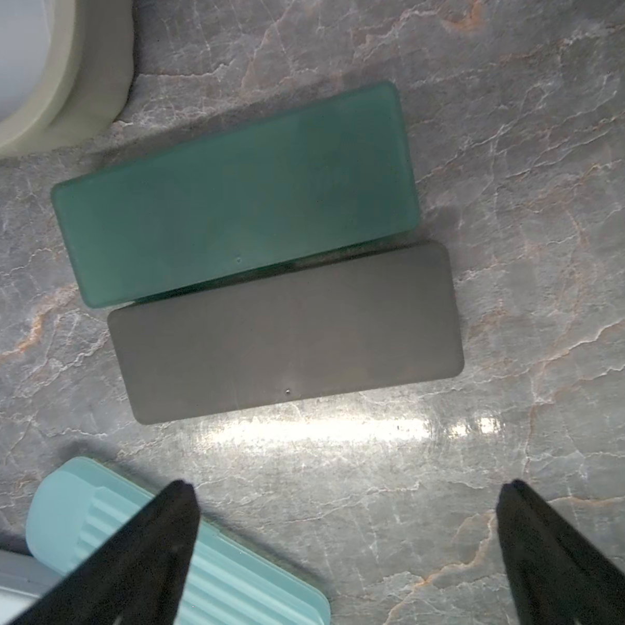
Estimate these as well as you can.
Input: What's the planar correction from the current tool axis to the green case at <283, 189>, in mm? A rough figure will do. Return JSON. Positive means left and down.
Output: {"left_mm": 30, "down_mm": -58}
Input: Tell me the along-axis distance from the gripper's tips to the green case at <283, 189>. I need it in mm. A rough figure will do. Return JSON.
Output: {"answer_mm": 118}
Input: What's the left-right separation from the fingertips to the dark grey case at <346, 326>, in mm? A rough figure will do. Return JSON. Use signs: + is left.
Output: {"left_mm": -1}
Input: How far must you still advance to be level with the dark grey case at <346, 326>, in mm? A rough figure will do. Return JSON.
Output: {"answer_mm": 96}
